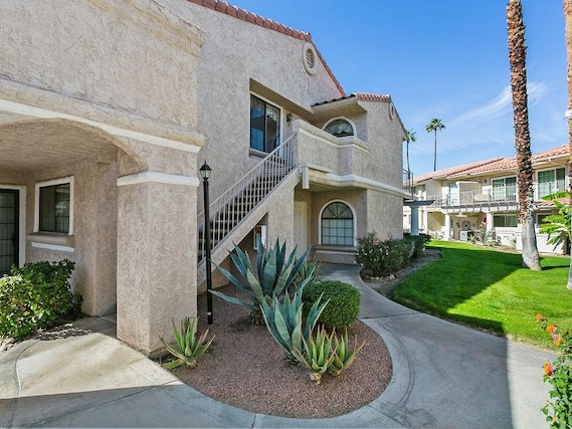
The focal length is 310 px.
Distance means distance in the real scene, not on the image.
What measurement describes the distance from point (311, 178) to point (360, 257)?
11.2ft

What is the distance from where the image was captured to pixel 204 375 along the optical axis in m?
4.25

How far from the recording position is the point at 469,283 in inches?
430

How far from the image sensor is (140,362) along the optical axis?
4.47 metres

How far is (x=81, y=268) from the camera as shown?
6.42 metres

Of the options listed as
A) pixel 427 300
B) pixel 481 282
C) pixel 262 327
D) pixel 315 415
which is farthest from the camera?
pixel 481 282

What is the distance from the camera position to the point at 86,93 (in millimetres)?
3792

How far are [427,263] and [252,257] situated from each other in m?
10.3

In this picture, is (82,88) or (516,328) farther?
(516,328)

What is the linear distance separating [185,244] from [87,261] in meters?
2.86

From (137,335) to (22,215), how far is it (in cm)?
616

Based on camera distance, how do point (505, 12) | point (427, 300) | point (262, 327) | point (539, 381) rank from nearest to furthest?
point (539, 381) < point (262, 327) < point (427, 300) < point (505, 12)

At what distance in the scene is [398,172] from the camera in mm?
17304

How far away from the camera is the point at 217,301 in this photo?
7391mm

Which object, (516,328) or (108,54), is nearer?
(108,54)

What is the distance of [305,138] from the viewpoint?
9.95 meters

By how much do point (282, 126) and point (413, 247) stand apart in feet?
30.0

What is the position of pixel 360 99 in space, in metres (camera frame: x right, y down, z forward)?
(3.03, -4.71, 12.71)

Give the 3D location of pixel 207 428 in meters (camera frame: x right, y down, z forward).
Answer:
(-0.83, 2.27, 3.20)

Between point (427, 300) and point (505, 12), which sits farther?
point (505, 12)

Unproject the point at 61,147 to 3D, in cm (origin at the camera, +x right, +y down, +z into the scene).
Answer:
(-401, -120, 528)

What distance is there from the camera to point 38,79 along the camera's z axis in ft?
11.0

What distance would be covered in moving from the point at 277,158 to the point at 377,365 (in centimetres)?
714
